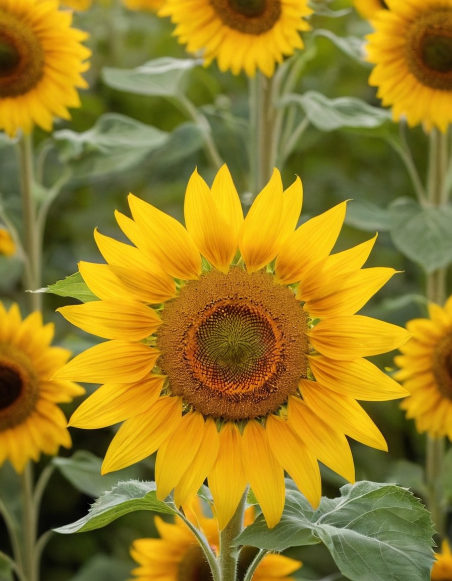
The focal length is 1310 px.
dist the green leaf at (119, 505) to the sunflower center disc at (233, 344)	11.7 cm.
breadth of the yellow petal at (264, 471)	2.1 cm.
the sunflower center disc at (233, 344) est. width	8.7 cm.
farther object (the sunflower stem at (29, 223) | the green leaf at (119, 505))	The sunflower stem.
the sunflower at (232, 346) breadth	20.5 cm.
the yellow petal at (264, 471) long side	6.1 cm.
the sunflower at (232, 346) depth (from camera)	77.9 cm.
